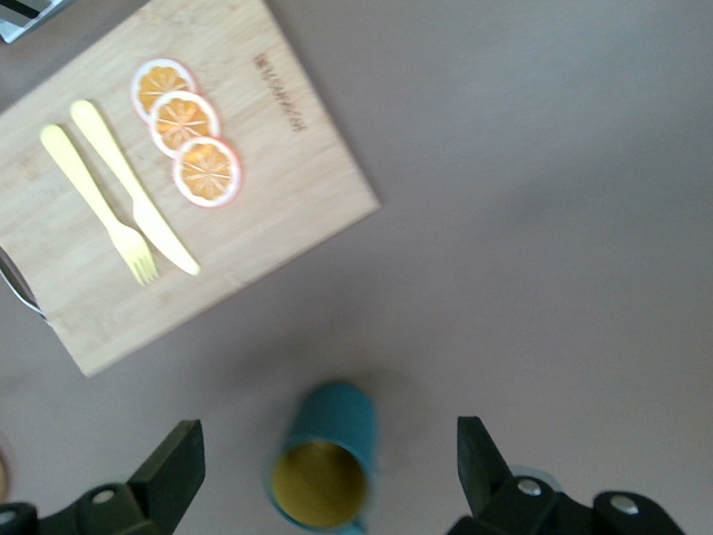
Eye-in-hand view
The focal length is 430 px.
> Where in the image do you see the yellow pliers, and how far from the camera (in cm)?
I don't see the yellow pliers anywhere in the frame.
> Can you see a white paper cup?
no
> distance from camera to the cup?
Its depth is about 37.5cm.
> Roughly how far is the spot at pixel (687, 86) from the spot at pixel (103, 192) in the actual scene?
About 48.6cm.
